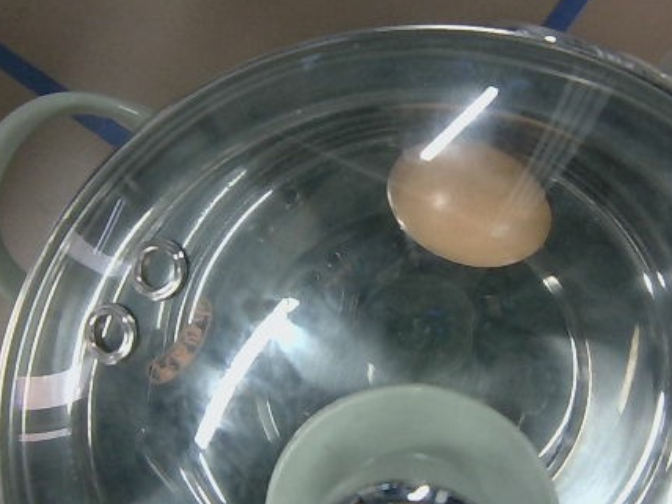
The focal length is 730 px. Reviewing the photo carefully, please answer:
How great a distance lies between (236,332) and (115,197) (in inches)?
2.10

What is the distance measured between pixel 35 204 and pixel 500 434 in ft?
0.858

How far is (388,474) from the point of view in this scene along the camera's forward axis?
141 millimetres

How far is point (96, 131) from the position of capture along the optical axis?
334mm

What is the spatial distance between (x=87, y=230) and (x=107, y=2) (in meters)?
0.167

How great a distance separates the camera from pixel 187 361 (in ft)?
0.716

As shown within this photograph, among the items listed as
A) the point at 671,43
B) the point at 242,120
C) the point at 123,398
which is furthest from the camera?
the point at 671,43

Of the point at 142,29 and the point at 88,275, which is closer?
the point at 88,275

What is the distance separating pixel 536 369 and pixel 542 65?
10.3 centimetres

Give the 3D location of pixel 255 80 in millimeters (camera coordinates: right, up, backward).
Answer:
(-21, 44, -188)

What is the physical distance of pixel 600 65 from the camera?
0.179 m

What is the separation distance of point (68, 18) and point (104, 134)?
2.06 inches

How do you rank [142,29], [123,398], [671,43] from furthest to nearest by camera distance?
[142,29] → [671,43] → [123,398]

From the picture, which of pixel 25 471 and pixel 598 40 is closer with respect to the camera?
pixel 25 471

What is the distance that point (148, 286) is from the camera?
0.209 meters

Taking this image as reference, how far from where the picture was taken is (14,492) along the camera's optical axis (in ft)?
0.674

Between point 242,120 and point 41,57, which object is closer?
point 242,120

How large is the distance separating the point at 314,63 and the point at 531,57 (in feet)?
0.180

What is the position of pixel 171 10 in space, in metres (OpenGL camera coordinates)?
(-0.071, 0.105, -0.323)

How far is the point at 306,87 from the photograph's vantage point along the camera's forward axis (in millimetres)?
190

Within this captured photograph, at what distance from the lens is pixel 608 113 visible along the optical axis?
186 millimetres

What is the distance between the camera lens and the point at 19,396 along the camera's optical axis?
8.06 inches

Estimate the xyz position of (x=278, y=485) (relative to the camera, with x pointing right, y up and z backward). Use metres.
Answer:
(-0.013, -0.052, -0.161)
